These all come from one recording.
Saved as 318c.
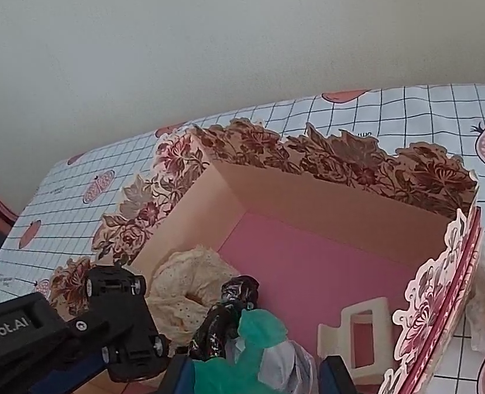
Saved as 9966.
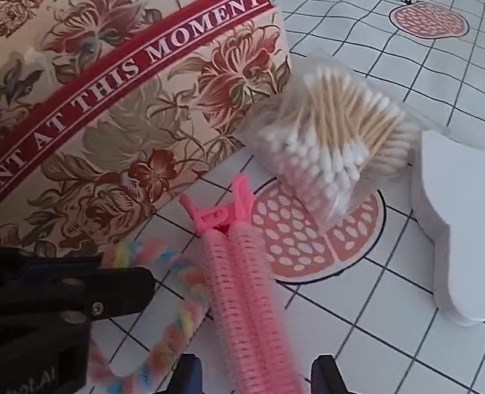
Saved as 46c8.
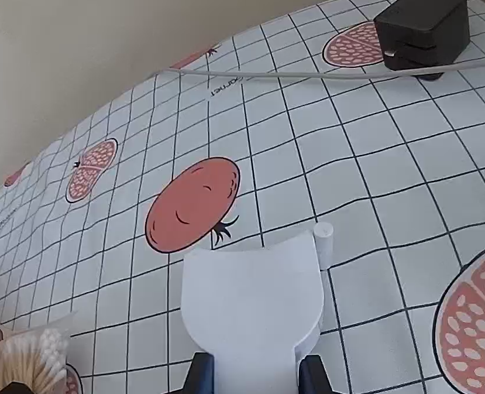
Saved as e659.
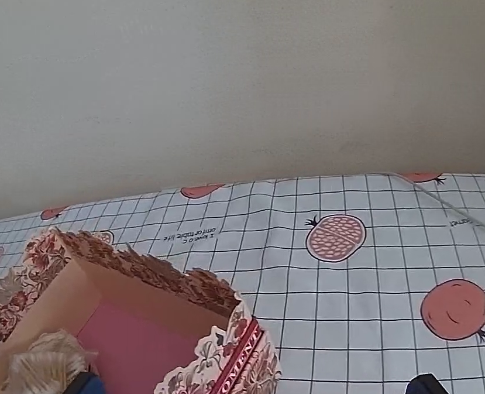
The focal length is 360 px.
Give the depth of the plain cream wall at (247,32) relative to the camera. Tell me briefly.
I'd say 41.7 centimeters.

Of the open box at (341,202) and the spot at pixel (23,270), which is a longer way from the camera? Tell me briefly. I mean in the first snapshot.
the spot at pixel (23,270)

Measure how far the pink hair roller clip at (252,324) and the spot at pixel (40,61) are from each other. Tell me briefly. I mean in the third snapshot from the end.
Roughly 12.3 centimeters.

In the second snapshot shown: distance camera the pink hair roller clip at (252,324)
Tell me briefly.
It's roughly 12.1 centimeters from the lens.

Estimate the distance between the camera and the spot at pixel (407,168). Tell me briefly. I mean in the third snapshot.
The spot at pixel (407,168) sits about 16.6 centimeters away.

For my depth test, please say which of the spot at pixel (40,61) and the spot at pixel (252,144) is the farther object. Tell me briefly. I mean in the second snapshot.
That's the spot at pixel (252,144).

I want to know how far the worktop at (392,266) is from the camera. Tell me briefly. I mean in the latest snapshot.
I'd estimate 32.2 centimeters.

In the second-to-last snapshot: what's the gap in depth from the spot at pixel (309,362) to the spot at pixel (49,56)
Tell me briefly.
Approximately 28.8 centimeters.

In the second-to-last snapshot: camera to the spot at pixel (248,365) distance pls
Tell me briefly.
10.4 centimeters from the camera.

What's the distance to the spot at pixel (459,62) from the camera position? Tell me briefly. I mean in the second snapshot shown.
20.7 centimeters, roughly.

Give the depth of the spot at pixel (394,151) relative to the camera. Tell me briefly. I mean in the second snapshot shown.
Depth: 15.8 centimeters.

